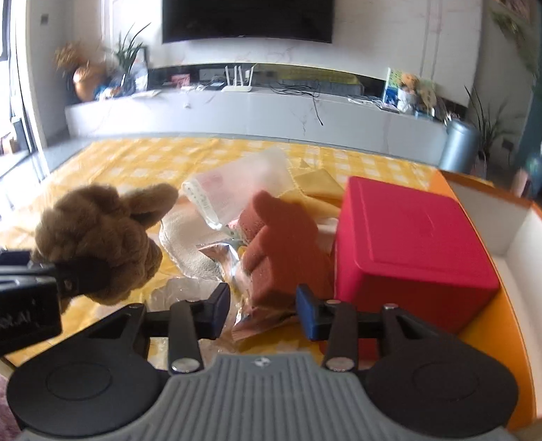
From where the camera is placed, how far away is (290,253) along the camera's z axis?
20.7 centimetres

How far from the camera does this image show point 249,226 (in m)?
0.229

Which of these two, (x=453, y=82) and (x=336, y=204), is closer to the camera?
(x=336, y=204)

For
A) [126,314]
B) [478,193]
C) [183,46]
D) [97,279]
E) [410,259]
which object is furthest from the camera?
[183,46]

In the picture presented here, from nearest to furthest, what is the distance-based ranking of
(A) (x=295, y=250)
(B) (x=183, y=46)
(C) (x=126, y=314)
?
1. (C) (x=126, y=314)
2. (A) (x=295, y=250)
3. (B) (x=183, y=46)

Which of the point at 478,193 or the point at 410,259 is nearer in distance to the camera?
the point at 410,259

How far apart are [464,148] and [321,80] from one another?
1.078 m

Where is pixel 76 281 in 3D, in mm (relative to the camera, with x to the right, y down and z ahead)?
(-101, 31, 106)

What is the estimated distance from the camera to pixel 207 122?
5.532ft

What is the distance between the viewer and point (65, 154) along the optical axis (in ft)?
5.251

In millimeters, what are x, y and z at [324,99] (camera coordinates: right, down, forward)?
(337, -762, 1516)

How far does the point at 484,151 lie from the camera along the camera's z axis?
1399 millimetres

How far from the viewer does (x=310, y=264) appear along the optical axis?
0.210 meters

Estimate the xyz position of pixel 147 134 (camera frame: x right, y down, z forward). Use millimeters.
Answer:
(-919, -649, 1751)

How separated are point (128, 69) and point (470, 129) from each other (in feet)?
8.044

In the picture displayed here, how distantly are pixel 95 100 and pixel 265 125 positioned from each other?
149.7 cm

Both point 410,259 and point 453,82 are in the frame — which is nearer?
point 410,259

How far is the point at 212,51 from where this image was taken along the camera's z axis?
159.3 centimetres

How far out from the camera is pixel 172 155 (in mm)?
505

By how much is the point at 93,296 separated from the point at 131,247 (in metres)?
0.040

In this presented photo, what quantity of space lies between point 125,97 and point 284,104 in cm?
121.1

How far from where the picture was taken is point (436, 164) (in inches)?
63.54

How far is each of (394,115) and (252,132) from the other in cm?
95.8
